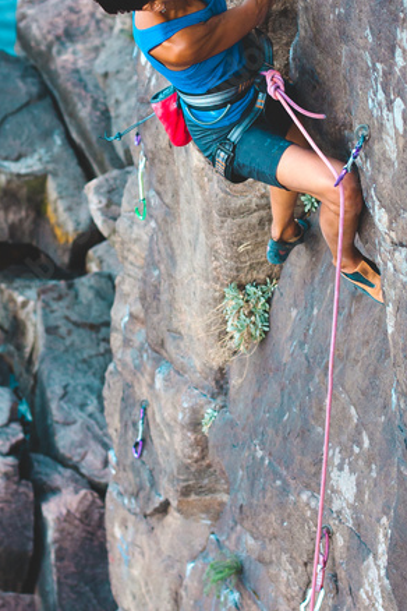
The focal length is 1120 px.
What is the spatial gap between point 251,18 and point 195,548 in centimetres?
378

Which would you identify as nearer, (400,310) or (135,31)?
(400,310)

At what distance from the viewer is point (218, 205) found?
20.7 feet

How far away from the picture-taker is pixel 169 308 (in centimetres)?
744

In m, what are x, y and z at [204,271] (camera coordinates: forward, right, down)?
(6.77, 0.00, -0.21)

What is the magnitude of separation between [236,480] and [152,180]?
214 cm

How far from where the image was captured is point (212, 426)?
7061mm

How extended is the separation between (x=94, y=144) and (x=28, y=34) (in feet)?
7.62

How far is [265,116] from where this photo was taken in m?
5.46

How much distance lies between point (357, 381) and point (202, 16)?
1.84 metres

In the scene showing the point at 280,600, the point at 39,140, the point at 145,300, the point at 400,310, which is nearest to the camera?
the point at 400,310

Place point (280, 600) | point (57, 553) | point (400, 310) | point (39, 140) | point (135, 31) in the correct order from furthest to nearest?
point (39, 140) > point (57, 553) > point (280, 600) > point (135, 31) > point (400, 310)

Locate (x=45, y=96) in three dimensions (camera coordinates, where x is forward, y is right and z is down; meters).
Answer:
(14.99, -2.13, -2.81)

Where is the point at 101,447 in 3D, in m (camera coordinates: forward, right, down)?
(11.61, -1.06, 1.45)

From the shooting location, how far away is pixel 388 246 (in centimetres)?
456

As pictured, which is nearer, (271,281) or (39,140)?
(271,281)

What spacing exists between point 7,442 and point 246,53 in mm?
6726

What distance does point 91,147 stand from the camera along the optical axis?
1423 centimetres

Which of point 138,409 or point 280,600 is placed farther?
point 138,409

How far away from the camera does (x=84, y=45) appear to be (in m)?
14.9

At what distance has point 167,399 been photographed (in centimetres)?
751

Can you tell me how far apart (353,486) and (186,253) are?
228cm

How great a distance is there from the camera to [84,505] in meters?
10.9
